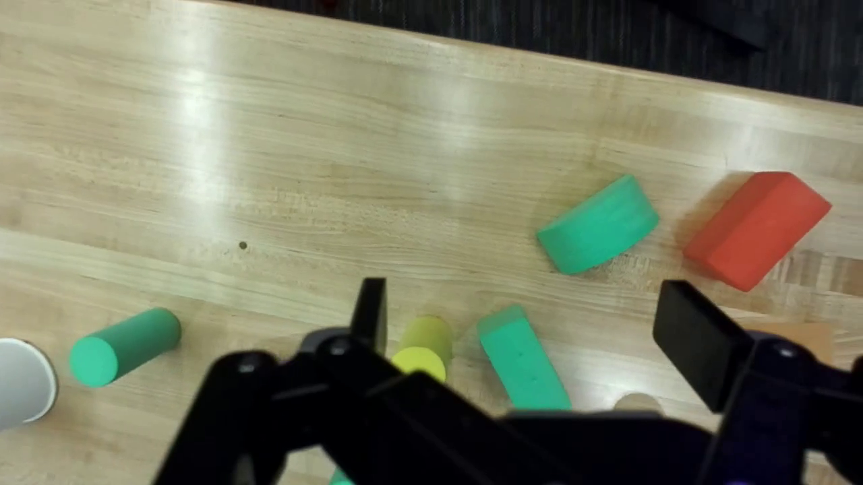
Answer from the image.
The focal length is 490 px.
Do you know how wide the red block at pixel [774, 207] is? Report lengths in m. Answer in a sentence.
The red block at pixel [774, 207] is approximately 0.051 m in width.
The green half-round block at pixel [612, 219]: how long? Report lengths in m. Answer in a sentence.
The estimate for the length of the green half-round block at pixel [612, 219] is 0.077 m.
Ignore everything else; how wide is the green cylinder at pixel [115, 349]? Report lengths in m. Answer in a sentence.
The estimated width of the green cylinder at pixel [115, 349] is 0.035 m.
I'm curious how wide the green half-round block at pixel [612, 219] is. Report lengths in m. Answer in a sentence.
A gripper closing on the green half-round block at pixel [612, 219] needs an opening of about 0.042 m.
